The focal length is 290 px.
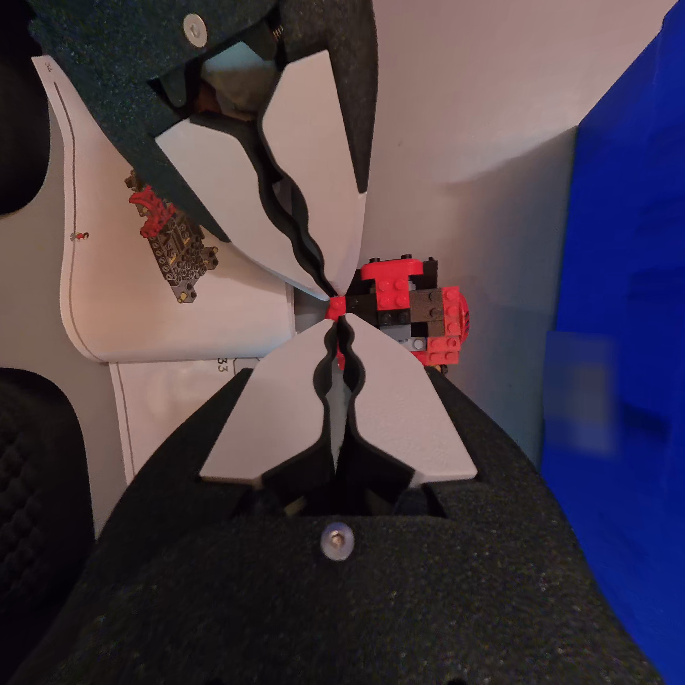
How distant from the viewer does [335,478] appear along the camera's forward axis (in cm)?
18.5

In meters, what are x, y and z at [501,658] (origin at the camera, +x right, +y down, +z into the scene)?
(0.021, 0.042, 0.038)

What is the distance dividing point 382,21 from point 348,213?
123 millimetres

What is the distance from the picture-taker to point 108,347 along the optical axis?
0.554 feet

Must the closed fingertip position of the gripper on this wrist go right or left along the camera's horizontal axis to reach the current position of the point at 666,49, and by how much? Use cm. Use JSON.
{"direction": "right", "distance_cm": 10.8}

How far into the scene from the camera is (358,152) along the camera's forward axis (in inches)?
3.90

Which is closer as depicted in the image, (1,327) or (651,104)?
(651,104)

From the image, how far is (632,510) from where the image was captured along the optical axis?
3.91 inches

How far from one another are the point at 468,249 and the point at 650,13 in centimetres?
13.4

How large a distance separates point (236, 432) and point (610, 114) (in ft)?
0.624

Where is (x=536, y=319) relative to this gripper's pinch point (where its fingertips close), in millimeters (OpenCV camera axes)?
(110, -3, 18)

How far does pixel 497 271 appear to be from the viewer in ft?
0.528

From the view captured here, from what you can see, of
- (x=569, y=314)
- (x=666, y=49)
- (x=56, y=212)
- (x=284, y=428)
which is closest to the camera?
(x=284, y=428)

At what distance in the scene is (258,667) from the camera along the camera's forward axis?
0.123 feet

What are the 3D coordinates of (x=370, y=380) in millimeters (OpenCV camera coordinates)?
(9, 12, 90)

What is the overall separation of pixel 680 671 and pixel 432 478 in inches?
3.78

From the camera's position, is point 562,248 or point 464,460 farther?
point 562,248

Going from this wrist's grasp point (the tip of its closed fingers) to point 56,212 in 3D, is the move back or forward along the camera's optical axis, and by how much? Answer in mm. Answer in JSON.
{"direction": "forward", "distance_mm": 36}

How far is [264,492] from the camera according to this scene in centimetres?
6.0

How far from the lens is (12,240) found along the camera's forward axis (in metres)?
0.185

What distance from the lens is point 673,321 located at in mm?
87

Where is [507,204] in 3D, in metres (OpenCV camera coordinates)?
(0.089, -0.075, 0.156)

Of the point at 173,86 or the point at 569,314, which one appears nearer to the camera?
the point at 173,86

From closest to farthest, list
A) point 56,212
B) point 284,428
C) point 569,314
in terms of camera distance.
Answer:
point 284,428 → point 569,314 → point 56,212

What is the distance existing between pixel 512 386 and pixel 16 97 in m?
0.328

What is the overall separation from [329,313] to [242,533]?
0.365ft

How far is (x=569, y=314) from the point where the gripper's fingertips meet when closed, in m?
0.115
